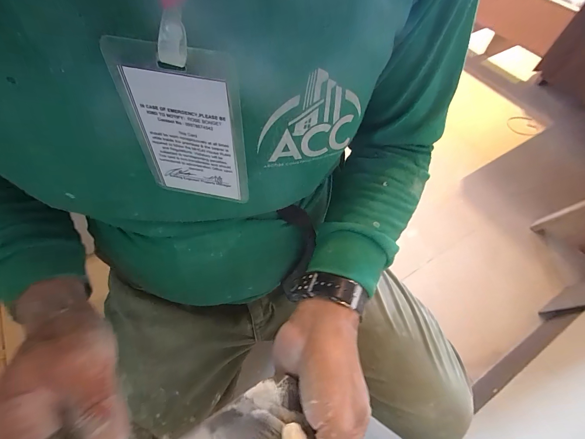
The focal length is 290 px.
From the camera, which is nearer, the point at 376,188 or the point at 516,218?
the point at 376,188

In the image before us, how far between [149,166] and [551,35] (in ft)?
4.630

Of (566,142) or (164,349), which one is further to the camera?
(566,142)

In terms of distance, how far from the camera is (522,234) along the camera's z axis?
2.765 ft

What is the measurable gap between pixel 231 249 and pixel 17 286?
181 mm

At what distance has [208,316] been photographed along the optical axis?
1.286ft

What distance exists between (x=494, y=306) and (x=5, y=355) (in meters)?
1.211

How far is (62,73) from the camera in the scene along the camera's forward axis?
0.487 ft

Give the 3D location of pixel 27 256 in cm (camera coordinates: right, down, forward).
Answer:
(-23.5, 3.3, 25.6)

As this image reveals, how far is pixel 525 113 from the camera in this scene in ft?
3.670

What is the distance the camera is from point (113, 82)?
0.155 meters

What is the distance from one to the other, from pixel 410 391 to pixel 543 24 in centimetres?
135.7

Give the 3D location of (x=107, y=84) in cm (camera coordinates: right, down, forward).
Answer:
(-10.0, -7.3, 15.6)

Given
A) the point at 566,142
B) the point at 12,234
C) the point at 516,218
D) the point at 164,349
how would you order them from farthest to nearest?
the point at 566,142, the point at 516,218, the point at 164,349, the point at 12,234

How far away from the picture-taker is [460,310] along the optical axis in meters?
0.813

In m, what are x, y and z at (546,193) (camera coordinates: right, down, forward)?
(0.908, -0.093, 1.030)

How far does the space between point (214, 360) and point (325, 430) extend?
0.216 meters

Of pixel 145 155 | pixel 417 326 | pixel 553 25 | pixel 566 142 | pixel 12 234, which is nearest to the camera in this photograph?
pixel 145 155

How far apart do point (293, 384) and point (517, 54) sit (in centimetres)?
145.4

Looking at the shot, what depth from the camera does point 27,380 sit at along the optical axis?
0.174 meters

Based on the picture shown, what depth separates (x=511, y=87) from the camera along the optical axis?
1.231 meters

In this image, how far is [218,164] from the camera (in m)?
0.186

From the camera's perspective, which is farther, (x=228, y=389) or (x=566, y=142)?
(x=566, y=142)
